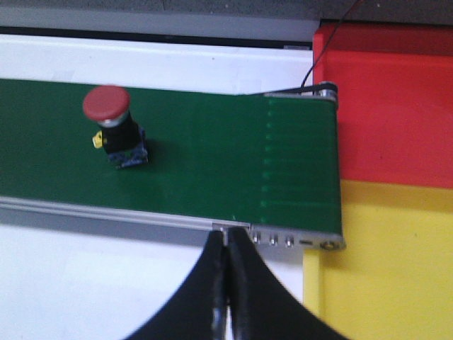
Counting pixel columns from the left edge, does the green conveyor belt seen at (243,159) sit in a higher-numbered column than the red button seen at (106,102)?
yes
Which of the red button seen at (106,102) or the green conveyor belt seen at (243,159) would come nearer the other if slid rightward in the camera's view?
the red button
